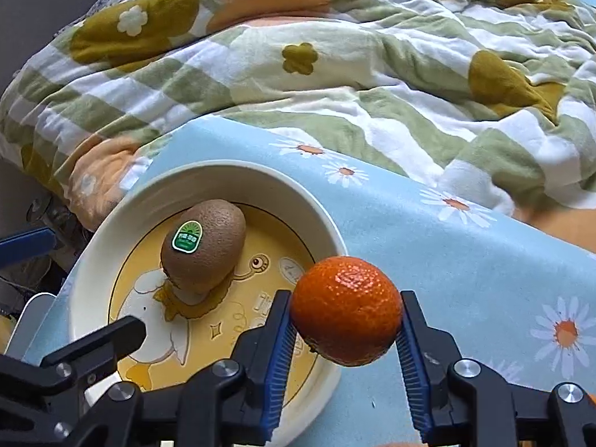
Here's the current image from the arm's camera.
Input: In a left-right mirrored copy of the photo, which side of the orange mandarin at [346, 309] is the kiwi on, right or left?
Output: right
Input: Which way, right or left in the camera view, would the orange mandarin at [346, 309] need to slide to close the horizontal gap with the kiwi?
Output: left
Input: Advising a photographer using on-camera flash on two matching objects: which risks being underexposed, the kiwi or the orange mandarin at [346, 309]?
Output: the kiwi
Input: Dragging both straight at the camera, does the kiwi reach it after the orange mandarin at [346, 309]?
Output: yes
